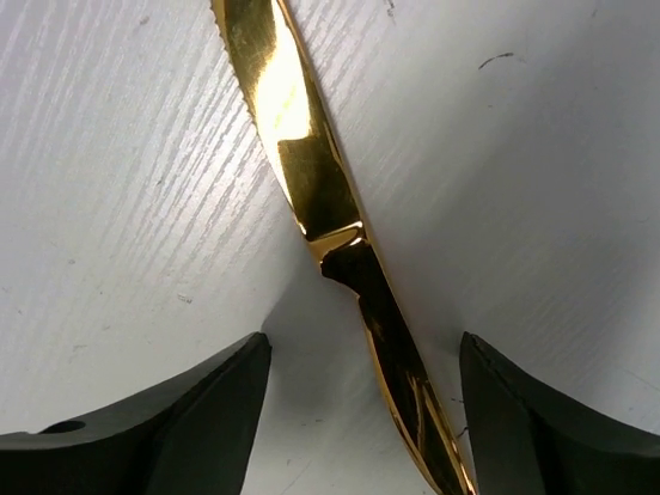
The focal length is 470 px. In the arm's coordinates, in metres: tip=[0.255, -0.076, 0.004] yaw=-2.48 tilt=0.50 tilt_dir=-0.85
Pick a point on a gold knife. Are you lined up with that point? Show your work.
Gold knife: at (258, 30)
Going straight down, the gripper lands at: (363, 346)
Error right in the image ≈ -0.023 m
Error up in the image ≈ 0.089 m
Image right, in the arm's axes = (cos(yaw), sin(yaw)) = (cos(-2.48), sin(-2.48)) = (-0.789, -0.614)
Image up, in the arm's axes = (-sin(yaw), cos(yaw)) = (0.614, -0.789)
Move = error right * image right + error up * image up = -0.023 * (-0.789, -0.614) + 0.089 * (0.614, -0.789) = (0.073, -0.056) m
Target = tip + move = (0.255, -0.076) + (0.073, -0.056) = (0.328, -0.132) m
Distance to move = sqrt(0.073^2 + (-0.056)^2) = 0.092 m
Lined up (within 0.02 m)? 0.092 >= 0.02, so no
